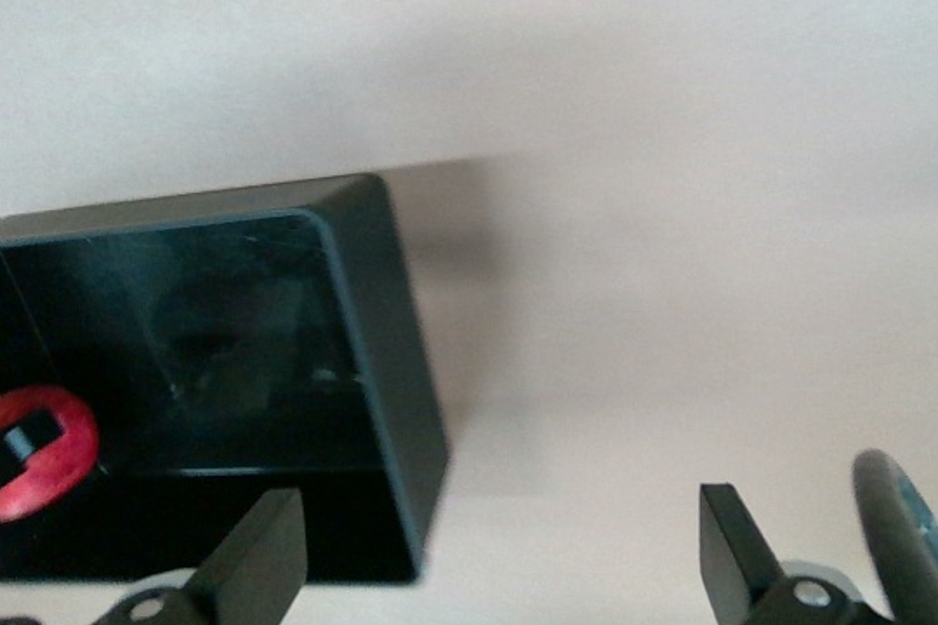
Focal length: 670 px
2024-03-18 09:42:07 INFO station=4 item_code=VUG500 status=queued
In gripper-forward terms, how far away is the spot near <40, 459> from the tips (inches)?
Still 9.9 inches.
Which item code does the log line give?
VUG500
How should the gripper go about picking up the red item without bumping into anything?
Centre the open fingers above the red item, lower them without touching the container's walls, and close gently.
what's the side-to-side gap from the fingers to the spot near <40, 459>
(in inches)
About 12.1 inches left, I think.
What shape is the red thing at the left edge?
A rounded ring
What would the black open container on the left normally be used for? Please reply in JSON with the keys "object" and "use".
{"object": "black open container", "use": "holding or storing small items"}
